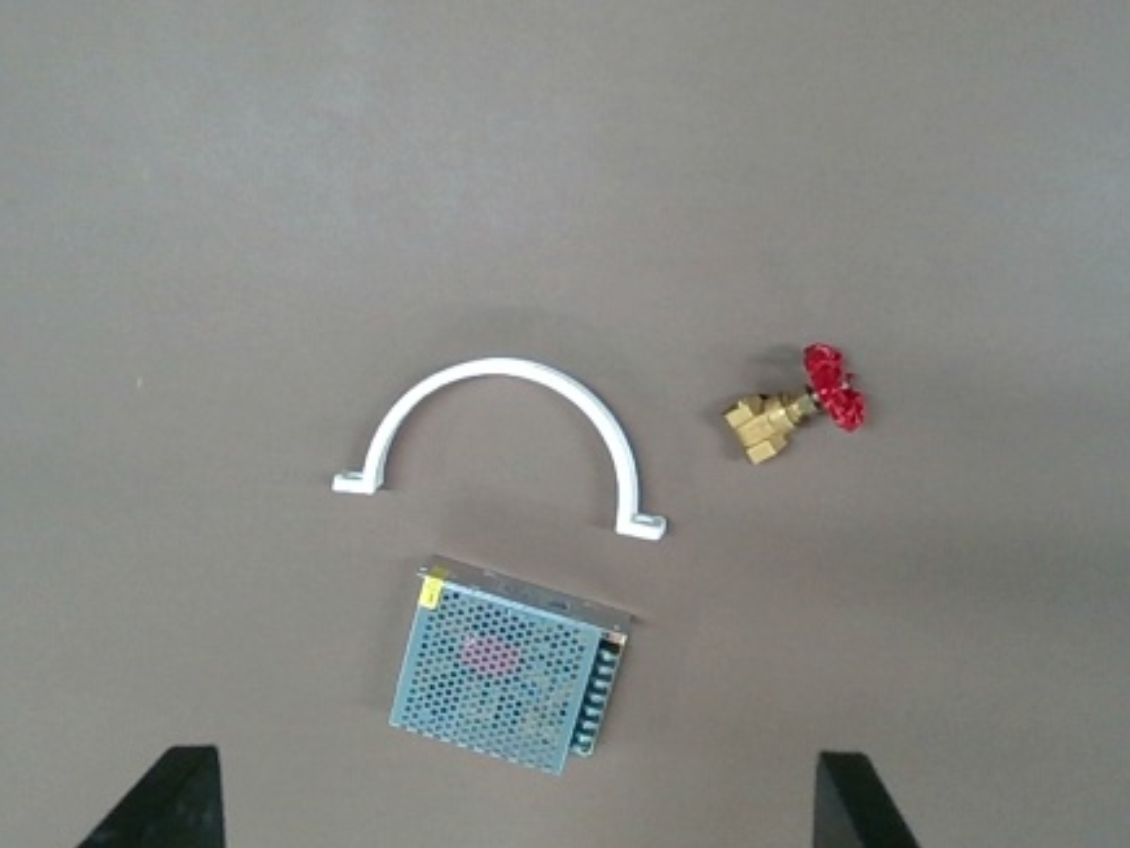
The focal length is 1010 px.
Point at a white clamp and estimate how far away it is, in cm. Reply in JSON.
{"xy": [638, 525], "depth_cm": 58.7}
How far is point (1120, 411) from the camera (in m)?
0.57
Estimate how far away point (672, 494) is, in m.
0.60
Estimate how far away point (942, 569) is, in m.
0.60
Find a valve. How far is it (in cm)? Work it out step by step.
Pixel: (765, 421)
Edge pixels: (737, 432), (850, 379)
Span in pixels = sqrt((850 - 737)**2 + (432 - 379)**2) = 125 px
Physical span ~ 6.9 cm
Depth = focal length * physical span / span in pixels = 1010 * 6.9 / 125 = 55.8 cm
